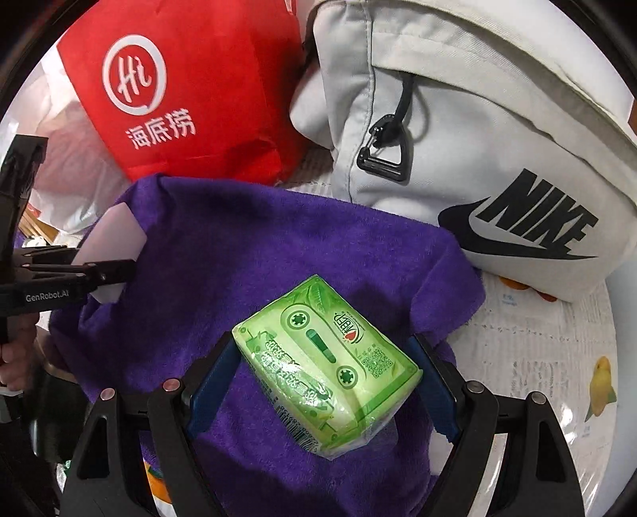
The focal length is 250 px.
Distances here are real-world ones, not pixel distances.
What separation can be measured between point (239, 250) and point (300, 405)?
13.8 centimetres

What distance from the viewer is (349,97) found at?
12.7 centimetres

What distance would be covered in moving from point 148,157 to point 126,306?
0.154 m

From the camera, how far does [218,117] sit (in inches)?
5.97

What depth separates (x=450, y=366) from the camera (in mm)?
82

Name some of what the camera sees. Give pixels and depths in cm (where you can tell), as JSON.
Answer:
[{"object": "green tissue pack", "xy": [327, 374], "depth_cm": 9.0}, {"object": "purple towel", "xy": [247, 254], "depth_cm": 18.6}, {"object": "grey Nike pouch", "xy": [498, 159], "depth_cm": 9.4}, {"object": "tablecloth", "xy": [550, 358]}]

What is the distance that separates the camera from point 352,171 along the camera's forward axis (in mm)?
150

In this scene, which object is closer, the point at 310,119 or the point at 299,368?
the point at 299,368

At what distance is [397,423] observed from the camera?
111 millimetres

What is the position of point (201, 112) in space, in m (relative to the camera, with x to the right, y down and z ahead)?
(-0.097, -0.125, 0.146)

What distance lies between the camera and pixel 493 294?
0.526 ft

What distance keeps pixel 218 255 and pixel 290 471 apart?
168 mm

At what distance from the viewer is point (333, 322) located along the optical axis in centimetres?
10.4

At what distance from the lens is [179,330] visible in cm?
15.8

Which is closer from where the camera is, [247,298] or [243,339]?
[243,339]

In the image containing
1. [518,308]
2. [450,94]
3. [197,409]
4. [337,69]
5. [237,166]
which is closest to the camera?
[197,409]

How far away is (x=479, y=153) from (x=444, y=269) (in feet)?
0.237

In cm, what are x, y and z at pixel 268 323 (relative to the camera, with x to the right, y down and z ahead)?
(-2.4, 2.3, 10.5)
